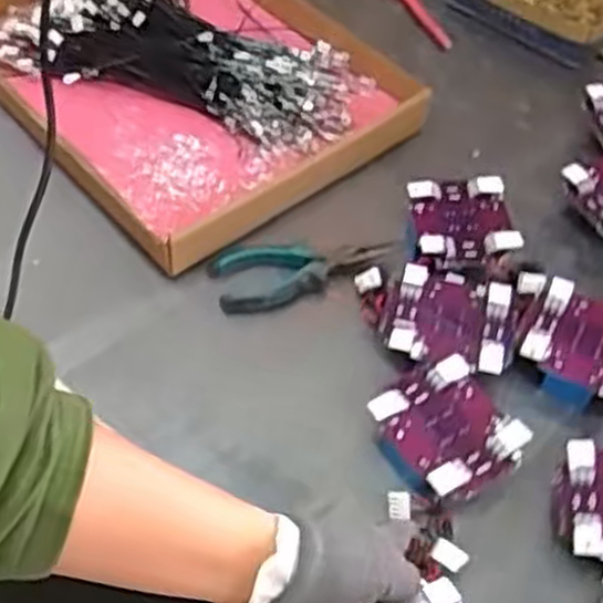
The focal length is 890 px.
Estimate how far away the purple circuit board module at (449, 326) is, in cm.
70.1
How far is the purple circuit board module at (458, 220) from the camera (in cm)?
75.7
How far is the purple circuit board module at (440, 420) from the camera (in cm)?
64.2
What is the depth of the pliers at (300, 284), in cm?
75.1
